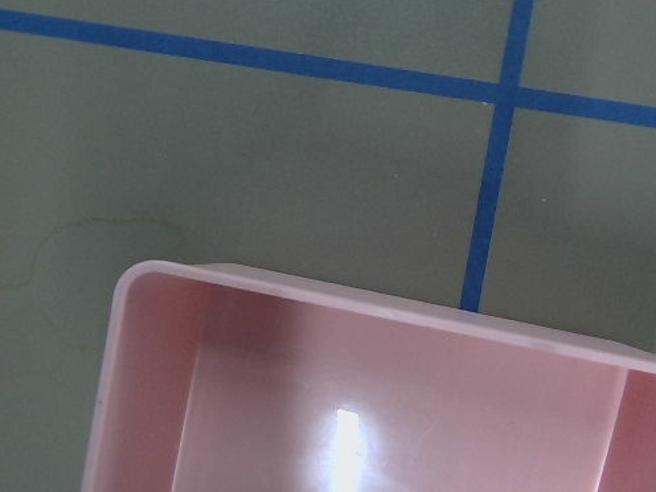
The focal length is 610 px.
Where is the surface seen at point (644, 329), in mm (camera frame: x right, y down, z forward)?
(164, 44, 310)

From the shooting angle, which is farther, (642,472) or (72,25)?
(72,25)

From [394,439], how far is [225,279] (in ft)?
0.50

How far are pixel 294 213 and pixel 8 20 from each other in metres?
0.17

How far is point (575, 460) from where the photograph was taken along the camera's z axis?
314mm

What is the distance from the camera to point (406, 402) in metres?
0.32

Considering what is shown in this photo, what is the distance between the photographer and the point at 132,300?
0.738 ft

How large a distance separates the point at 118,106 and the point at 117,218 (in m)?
0.06

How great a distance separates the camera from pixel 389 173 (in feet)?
1.02

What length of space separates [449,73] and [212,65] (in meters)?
0.12

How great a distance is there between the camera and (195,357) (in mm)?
321

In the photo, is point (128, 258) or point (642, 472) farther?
point (128, 258)

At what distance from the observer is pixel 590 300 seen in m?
0.31

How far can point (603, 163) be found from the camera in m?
0.30

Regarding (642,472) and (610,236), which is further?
(610,236)

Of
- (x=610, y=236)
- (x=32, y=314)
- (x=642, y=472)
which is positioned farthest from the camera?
(x=32, y=314)

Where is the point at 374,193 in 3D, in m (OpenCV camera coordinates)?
(0.024, -0.027, 0.313)

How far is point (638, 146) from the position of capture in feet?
1.00

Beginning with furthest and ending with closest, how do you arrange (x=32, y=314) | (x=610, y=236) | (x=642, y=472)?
(x=32, y=314), (x=610, y=236), (x=642, y=472)

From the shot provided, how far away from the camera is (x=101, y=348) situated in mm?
328

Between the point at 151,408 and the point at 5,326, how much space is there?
116mm

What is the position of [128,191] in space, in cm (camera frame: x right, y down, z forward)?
(-10.3, -2.8, 32.1)

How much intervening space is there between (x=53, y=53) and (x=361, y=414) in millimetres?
244
